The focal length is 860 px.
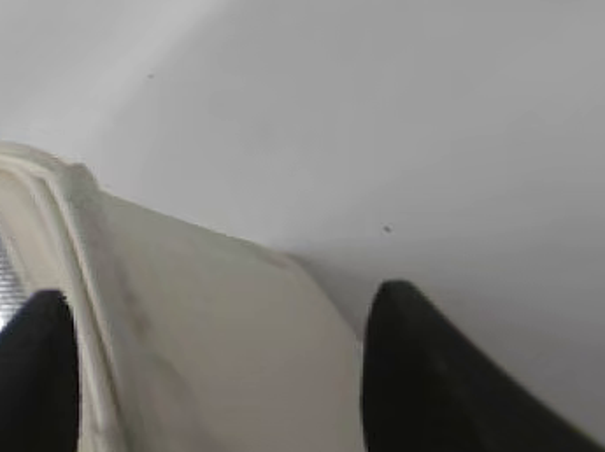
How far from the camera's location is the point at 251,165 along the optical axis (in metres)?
0.259

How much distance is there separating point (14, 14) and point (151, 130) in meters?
0.094

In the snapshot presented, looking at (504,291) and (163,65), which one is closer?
(504,291)

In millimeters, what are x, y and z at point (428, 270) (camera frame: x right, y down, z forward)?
(32, 11, 226)

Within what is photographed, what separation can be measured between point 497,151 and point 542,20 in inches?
1.42

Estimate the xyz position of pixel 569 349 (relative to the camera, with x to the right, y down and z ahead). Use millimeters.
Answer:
(61, 28, 208)

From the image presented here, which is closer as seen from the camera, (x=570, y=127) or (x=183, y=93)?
(x=570, y=127)

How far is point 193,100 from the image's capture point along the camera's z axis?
27.5 centimetres

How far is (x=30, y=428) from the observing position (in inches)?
3.75

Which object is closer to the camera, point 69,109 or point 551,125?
point 551,125

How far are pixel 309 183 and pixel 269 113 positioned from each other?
0.028 metres

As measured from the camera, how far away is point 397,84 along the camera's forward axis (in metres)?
0.241

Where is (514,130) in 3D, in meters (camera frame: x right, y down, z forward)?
(0.054, -0.024, 0.223)

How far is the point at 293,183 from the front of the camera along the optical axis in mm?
251

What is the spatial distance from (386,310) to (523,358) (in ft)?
0.366

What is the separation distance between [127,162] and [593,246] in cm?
14.8

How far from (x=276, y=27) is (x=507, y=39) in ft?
0.237

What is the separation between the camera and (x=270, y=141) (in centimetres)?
25.8

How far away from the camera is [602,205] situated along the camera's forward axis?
211mm

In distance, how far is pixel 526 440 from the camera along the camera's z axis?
0.274 ft

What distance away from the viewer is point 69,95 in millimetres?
304
